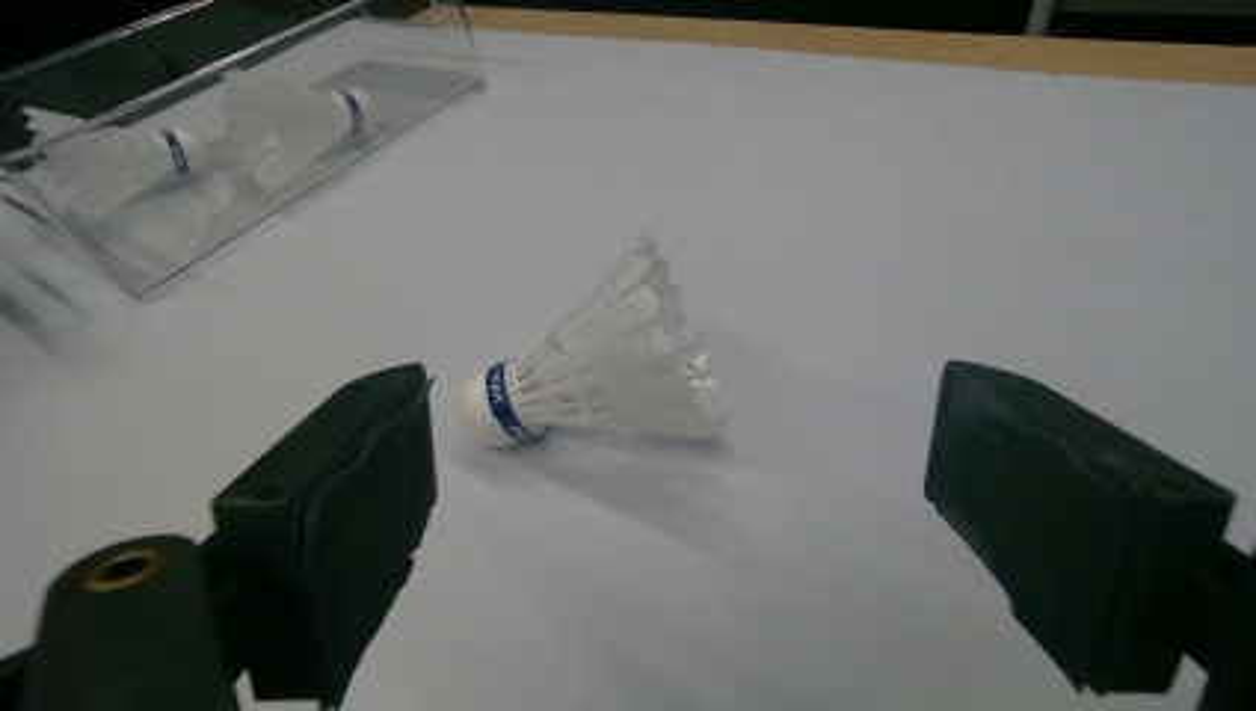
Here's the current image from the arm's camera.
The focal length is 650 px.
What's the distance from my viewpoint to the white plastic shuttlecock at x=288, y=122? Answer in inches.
Maybe 14.0 inches.
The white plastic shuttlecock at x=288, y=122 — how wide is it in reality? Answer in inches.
roughly 2.6 inches
